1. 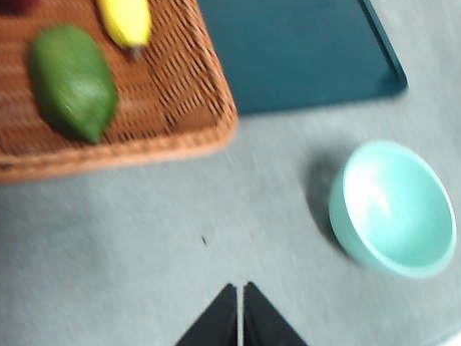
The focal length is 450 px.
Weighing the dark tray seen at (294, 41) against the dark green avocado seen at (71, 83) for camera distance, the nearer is the dark green avocado.
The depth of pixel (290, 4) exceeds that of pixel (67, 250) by 20.2 cm.
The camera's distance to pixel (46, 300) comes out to 30.4 cm.
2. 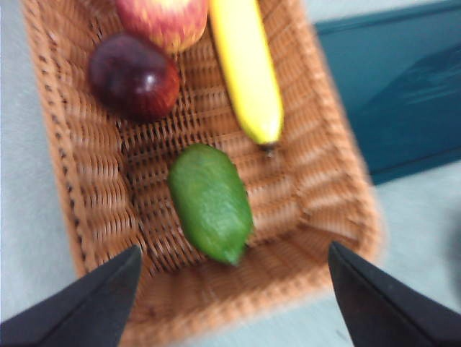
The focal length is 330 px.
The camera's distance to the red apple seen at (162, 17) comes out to 23.1 cm.
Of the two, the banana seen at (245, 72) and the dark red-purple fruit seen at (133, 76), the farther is the banana.
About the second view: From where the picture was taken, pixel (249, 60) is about 25.3 cm away.
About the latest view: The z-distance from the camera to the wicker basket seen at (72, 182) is 20.6 cm.
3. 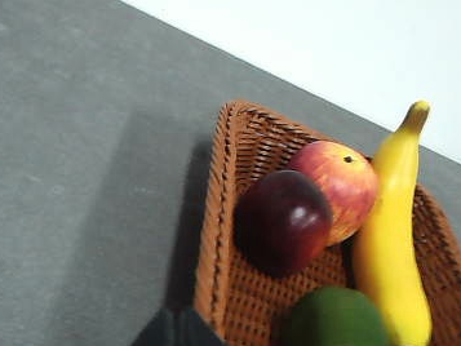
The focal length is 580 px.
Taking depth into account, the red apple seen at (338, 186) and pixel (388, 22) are 38.2 cm apart.
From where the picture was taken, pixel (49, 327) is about 29.3 cm away.
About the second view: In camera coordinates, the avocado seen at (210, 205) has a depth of 21.4 cm.
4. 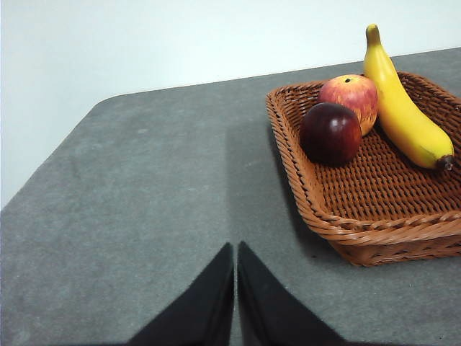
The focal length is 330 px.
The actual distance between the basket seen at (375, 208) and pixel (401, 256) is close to 6.2 cm.
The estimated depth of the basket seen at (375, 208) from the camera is 29.6 cm.
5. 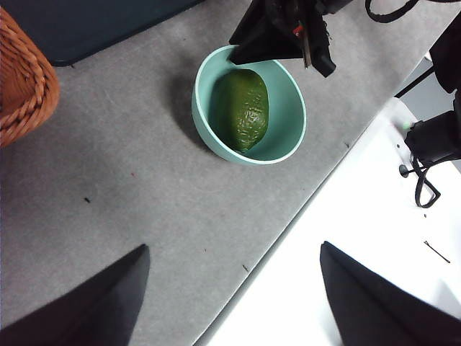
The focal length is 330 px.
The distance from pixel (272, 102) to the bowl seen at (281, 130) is 3.5 cm.
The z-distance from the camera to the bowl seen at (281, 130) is 35.2 cm.
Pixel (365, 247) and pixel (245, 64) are 26.0 cm apart.
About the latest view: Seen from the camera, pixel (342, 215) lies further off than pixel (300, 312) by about 6.0 cm.
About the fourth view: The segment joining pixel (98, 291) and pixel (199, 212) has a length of 11.7 cm.
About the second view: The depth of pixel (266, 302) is 20.4 cm.
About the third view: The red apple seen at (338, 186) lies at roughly 41.7 cm from the camera.
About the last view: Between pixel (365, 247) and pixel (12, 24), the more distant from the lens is pixel (365, 247).
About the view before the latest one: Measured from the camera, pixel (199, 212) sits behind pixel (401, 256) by 10.0 cm.
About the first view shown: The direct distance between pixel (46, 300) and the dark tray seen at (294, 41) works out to 35.7 cm.
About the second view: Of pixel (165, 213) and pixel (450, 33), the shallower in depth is pixel (165, 213).
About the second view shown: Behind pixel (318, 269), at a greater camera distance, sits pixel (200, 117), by 6.9 cm.
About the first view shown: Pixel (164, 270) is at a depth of 34.2 cm.
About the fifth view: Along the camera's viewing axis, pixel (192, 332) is 28.7 cm out.
